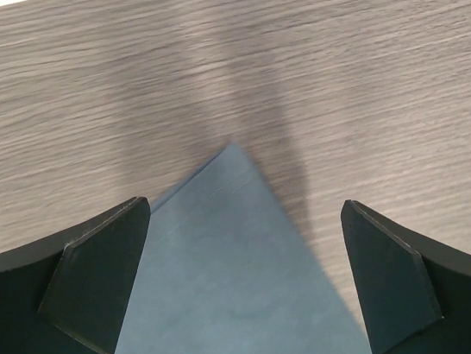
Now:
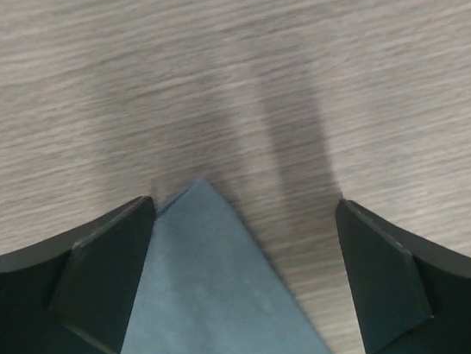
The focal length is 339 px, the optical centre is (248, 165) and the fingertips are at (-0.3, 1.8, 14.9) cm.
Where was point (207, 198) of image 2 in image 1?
[235, 161]
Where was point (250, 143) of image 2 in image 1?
[270, 116]
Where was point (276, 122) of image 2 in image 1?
[291, 99]
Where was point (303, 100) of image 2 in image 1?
[312, 82]
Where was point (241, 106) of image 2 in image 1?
[263, 86]
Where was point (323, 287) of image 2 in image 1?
[327, 234]
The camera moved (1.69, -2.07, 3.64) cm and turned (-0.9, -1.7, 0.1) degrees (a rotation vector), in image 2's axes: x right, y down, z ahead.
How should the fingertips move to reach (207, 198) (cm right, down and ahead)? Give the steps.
Same point in image 1: (235, 161)
Lens distortion: small
Without the rotation = (235, 161) rotated by (0.9, 1.7, -0.1) degrees = (245, 156)
Parallax in y = 156 - 198 = -42 px
Pixels from centre = 156 - 165 = -9 px
Depth = (focal length * move down - pixels from centre * move ahead) / parallax = (339 * (-2.07) - (-9) * 3.64) / (-42) = (-701.73 - (-32.76)) / (-42) = -668.97 / (-42) = 15.9 cm
Right of the camera = (x - centre x) * depth / focal length = (207 - 248) * 15.9 / 339 = -1.9 cm
Down from the camera = (y - centre y) * depth / focal length = (198 - 165) * 15.9 / 339 = 1.5 cm
From the fingertips = (right, down, depth) - fingertips = (-1.9, 1.5, 15.9) - (-0.3, 1.8, 14.9) = (-1.6, -0.3, 1.0) cm
Between the fingers? maybe
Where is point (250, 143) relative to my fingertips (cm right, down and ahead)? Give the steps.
Same point in image 1: (270, 116)
Lens distortion: small
Without the rotation = (270, 116) rotated by (0.9, 1.7, -0.1) degrees = (280, 110)
Parallax in y = 110 - 143 = -33 px
Pixels from centre = 110 - 165 = -55 px
Depth = (focal length * move down - pixels from centre * move ahead) / parallax = (339 * (-2.07) - (-55) * 3.64) / (-33) = (-701.73 - (-200.2)) / (-33) = -501.53 / (-33) = 15.2 cm
Right of the camera = (x - centre x) * depth / focal length = (250 - 248) * 15.2 / 339 = 0.1 cm
Down from the camera = (y - centre y) * depth / focal length = (143 - 165) * 15.2 / 339 = -1.0 cm
From the fingertips = (right, down, depth) - fingertips = (0.1, -1.0, 15.2) - (-0.3, 1.8, 14.9) = (0.4, -2.8, 0.3) cm
Between the fingers? no
